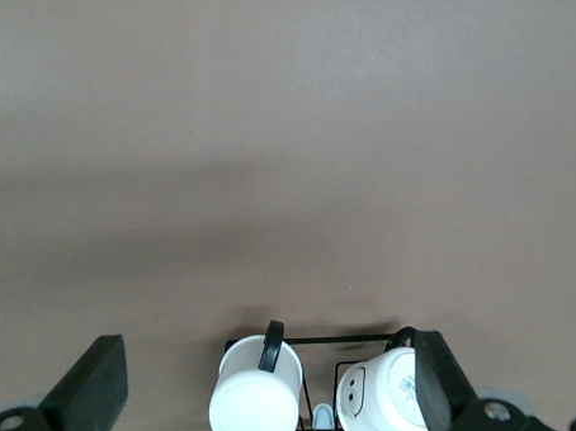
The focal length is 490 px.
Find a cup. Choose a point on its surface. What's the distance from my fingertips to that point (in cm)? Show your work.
Where the fingertips would meet: pixel (271, 341), depth ≈ 16.4 cm
Cup: pixel (254, 408), depth ≈ 46.2 cm
Forward = object depth − fingertip depth = 46.2 − 16.4 = 29.8 cm
Right of the fingertips ≈ -3.6 cm
Down from the fingertips ≈ 17.3 cm
Distance = √(forward² + right² + down²) = √(29.8² + (-3.6)² + 17.3²) = 34.6 cm
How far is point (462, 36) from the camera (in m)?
0.569
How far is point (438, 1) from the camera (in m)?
0.563
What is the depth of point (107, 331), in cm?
60.4
